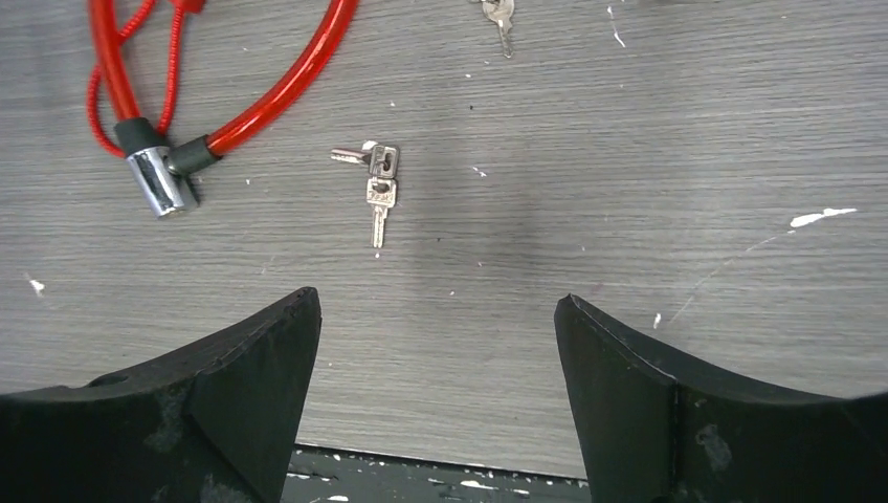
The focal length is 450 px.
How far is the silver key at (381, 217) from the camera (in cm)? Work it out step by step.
Physical size ≈ 3.9 cm
Edge pixels: (381, 178), (381, 246)
Apparent size = 246 - 178 = 68 px
Depth = focal length × physical size / apparent size = 450 × 3.9 / 68 = 25.8 cm
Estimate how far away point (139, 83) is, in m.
0.287
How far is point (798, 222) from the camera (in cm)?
21.8
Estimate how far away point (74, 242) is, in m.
0.317
